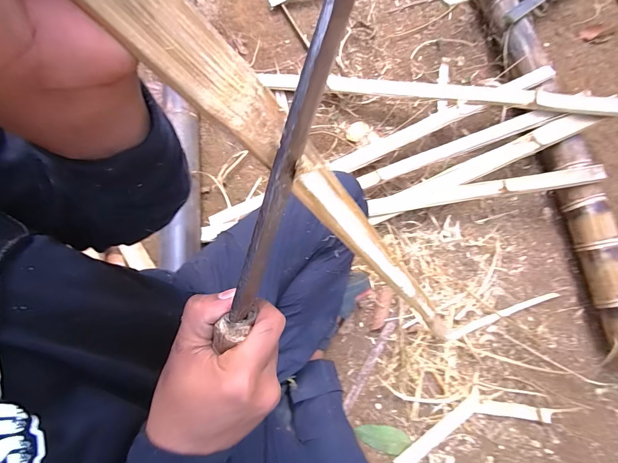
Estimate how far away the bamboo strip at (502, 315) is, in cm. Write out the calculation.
Opposite edges: (446, 338), (555, 292)
True size ≈ 26.5 cm
Apparent size = √((555 − 446)² + (338 − 292)²) = 118 px
Focal length ≈ 330 px
Depth = focal length × true size ÷ apparent size = 330 × 26.5 ÷ 118 = 74.1 cm
